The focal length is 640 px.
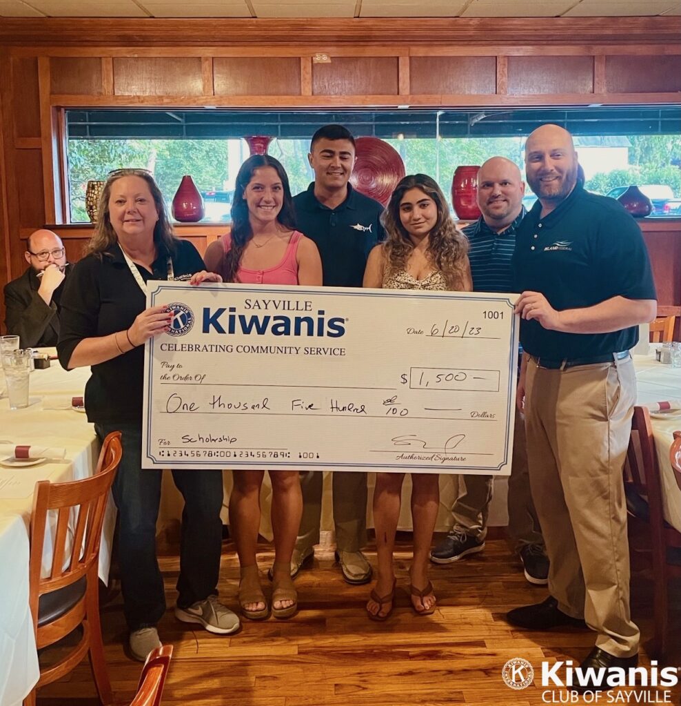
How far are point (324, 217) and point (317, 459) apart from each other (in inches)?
35.9

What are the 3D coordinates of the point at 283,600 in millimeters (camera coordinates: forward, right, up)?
(2297, -205, -889)

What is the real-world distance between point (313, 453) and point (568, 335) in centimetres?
87

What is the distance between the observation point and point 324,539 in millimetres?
2952

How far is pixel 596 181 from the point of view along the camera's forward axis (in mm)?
4889

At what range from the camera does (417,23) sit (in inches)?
173

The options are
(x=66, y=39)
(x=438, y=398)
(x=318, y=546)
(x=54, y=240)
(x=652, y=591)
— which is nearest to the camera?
(x=438, y=398)

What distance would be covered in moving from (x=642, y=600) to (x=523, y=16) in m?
3.80

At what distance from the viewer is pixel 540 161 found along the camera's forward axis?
6.24 feet

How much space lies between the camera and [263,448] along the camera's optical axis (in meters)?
2.04

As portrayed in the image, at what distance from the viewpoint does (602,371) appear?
1.87 meters

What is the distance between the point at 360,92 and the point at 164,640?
3774 millimetres

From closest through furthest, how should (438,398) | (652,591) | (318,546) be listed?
(438,398) → (652,591) → (318,546)

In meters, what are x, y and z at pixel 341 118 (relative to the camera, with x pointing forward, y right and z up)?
(4.67, 0.01, 1.72)

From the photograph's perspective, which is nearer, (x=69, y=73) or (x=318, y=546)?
(x=318, y=546)

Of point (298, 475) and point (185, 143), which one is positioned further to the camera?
point (185, 143)

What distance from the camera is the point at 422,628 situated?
2.23 m

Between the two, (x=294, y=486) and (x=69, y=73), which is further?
(x=69, y=73)

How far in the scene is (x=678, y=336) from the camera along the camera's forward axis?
4.89 m

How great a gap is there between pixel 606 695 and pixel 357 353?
1252 millimetres

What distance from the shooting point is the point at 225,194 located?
4.80 metres

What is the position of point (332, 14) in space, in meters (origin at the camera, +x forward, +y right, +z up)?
(4.28, -0.05, 2.27)

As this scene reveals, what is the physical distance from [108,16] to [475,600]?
4.25 meters
